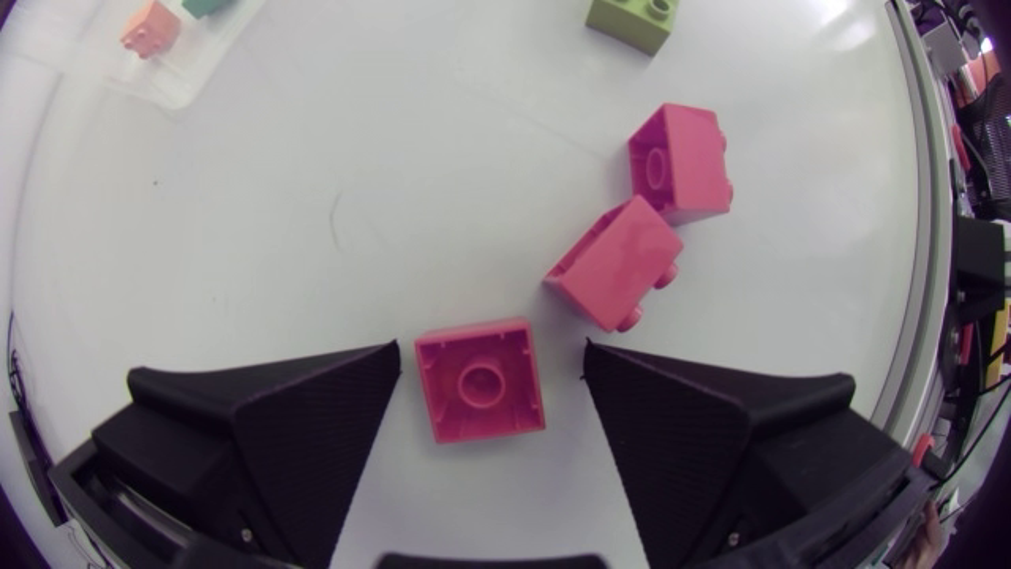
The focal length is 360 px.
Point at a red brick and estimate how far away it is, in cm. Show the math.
Position in the image: (484, 388)
Edge pixels: (424, 391), (537, 373)
Size in pixels = √((537 - 424)² + (391 - 373)²) = 114 px
Physical size ≈ 3.2 cm
Distance = focal length × physical size / size in pixels = 360 × 3.2 / 114 = 10.1 cm
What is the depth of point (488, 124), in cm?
11.9
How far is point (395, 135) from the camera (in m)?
0.119
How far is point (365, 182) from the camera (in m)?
0.118
